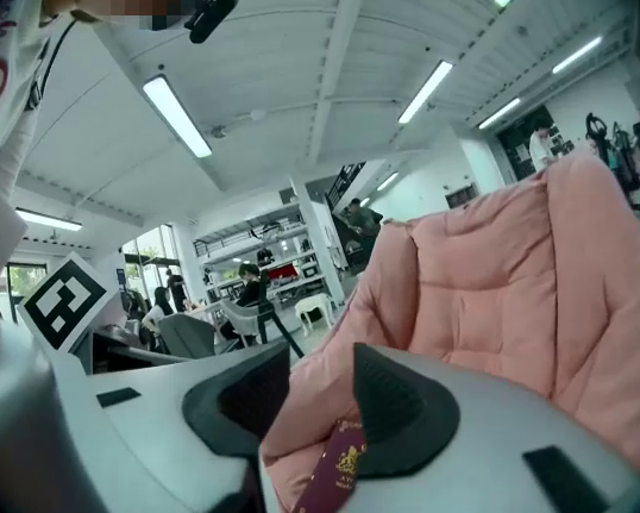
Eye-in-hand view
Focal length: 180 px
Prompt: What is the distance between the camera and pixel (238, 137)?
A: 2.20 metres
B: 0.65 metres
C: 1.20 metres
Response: A

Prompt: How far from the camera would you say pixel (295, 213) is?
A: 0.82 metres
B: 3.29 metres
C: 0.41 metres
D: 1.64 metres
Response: B

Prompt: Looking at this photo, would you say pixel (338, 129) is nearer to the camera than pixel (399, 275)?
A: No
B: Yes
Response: A

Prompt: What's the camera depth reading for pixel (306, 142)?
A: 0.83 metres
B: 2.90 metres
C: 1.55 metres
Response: B

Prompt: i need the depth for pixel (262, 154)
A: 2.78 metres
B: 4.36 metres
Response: A

